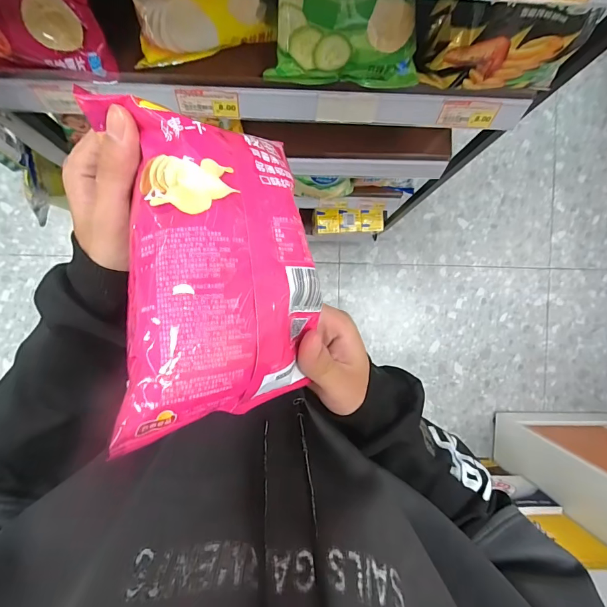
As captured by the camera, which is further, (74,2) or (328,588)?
(74,2)

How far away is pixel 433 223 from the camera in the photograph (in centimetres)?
138.3

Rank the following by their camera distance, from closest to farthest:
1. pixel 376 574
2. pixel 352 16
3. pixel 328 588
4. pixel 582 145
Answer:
pixel 328 588
pixel 376 574
pixel 352 16
pixel 582 145

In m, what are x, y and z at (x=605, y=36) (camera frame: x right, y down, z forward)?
(0.307, -0.271, 0.388)

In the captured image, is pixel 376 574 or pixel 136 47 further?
pixel 136 47

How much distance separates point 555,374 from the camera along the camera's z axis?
1440 mm

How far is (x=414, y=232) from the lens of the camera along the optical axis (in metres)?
1.377

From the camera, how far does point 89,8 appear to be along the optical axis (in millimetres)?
369

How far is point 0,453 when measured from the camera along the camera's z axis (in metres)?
0.271

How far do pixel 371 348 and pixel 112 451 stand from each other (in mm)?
1267

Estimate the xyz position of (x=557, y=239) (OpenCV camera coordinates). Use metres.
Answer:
(0.939, -0.237, 1.408)

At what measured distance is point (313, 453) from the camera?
0.278 m

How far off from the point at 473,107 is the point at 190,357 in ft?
1.500

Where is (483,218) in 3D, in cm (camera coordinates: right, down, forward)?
(65.8, -31.1, 139.0)

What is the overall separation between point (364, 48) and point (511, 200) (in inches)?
47.93

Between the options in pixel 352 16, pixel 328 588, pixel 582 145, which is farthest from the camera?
pixel 582 145

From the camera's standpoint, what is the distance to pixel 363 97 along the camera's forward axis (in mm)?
439

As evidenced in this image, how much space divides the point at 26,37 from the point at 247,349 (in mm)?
407

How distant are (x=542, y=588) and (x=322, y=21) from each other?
51.7cm

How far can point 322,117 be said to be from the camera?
1.513ft

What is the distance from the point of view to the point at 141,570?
181 millimetres

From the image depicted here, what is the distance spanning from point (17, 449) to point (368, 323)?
3.954 ft

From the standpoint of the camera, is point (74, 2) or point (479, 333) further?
point (479, 333)
